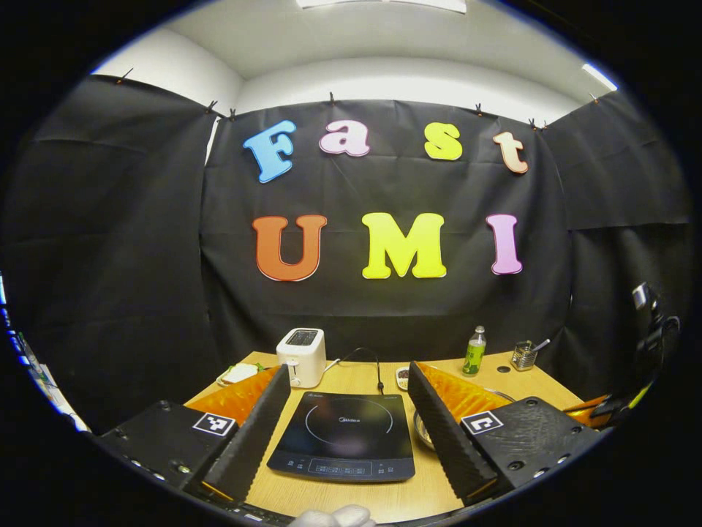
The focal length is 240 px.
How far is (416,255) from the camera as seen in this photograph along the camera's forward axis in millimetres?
877

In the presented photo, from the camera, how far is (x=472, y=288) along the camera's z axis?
33.75 inches

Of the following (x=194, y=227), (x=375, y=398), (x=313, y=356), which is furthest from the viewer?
(x=194, y=227)

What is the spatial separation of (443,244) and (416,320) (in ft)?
1.162

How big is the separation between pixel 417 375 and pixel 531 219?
3.628ft

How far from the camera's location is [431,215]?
2.869 ft

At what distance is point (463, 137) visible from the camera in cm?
86.2

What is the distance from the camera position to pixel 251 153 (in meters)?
0.900

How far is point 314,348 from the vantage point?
624mm

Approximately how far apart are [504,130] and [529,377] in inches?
50.46

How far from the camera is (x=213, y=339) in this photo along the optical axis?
2.825 ft

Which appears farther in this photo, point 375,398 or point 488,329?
point 488,329

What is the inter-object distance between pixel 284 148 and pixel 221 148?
13.46 inches

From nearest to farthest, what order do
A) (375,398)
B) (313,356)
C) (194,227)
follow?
(375,398)
(313,356)
(194,227)

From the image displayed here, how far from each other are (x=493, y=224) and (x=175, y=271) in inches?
51.74

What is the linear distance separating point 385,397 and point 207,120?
4.825 ft

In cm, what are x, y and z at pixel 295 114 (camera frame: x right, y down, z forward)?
(-26.5, -80.8, 88.3)

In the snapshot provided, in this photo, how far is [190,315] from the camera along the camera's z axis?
0.774 m

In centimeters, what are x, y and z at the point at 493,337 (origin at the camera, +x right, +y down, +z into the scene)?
(62.2, 36.2, 84.1)

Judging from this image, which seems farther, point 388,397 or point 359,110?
point 359,110

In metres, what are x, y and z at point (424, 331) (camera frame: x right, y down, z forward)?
(0.293, 0.306, 0.866)

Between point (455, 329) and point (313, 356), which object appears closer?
point (313, 356)

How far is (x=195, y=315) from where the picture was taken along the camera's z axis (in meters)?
0.798
